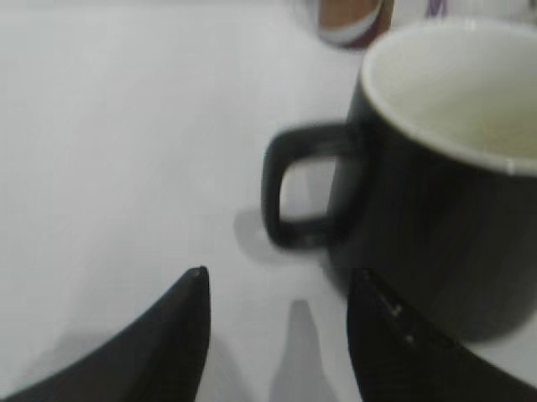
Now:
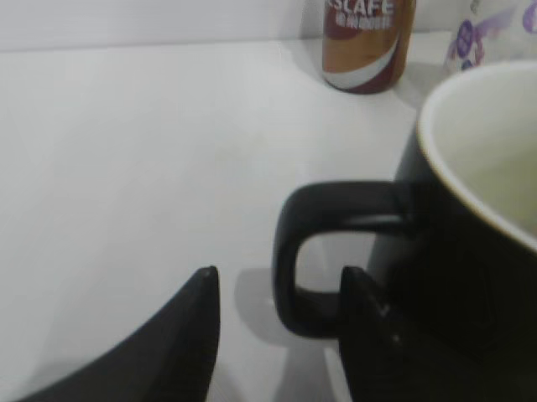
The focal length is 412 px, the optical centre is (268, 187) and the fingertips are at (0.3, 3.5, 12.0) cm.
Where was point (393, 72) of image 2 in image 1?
[378, 30]
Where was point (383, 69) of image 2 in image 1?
[370, 27]
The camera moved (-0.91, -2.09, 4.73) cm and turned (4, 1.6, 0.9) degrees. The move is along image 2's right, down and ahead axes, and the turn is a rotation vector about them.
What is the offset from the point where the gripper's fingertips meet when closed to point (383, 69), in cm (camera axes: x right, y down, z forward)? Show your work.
Same point in image 1: (370, 27)
Lens distortion: small
With the camera's turn undone = (370, 27) rotated by (-4, -1.6, -0.9) degrees = (353, 59)
Parallax in x = 353 - 383 = -30 px
Pixels from centre = 353 - 268 = 85 px
Depth = (focal length · move right - pixels from centre · move ahead) / parallax = (412 · (-0.91) - 85 · 4.73) / (-30) = (-374.92 - 402.05) / (-30) = -776.97 / (-30) = 25.9 cm
Right of the camera = (x - centre x) · depth / focal length = (383 - 268) · 25.9 / 412 = 7.2 cm
Down from the camera = (y - centre y) · depth / focal length = (69 - 187) · 25.9 / 412 = -7.4 cm
Offset = (right, down, depth) - fingertips = (7.2, -7.4, 25.9) - (0.3, 3.5, 12.0) = (6.9, -10.9, 13.9) cm
If I closed now, would that point be between the fingertips? no
